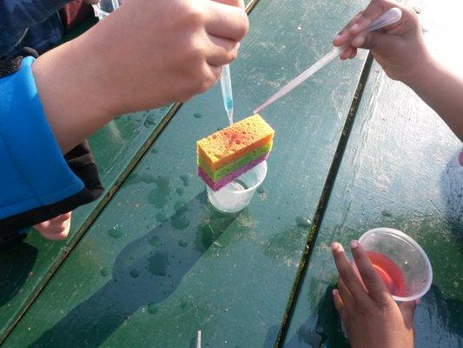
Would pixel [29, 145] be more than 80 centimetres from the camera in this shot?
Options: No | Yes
No
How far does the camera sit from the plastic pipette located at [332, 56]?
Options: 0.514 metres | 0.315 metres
0.514 metres
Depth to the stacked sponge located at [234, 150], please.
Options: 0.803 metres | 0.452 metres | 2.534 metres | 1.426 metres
0.452 metres
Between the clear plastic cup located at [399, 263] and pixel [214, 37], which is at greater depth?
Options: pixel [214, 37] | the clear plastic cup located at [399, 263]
the clear plastic cup located at [399, 263]
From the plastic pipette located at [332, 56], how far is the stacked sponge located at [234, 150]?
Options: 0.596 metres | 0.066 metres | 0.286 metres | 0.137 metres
0.137 metres
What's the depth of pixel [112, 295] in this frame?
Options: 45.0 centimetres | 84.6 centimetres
45.0 centimetres
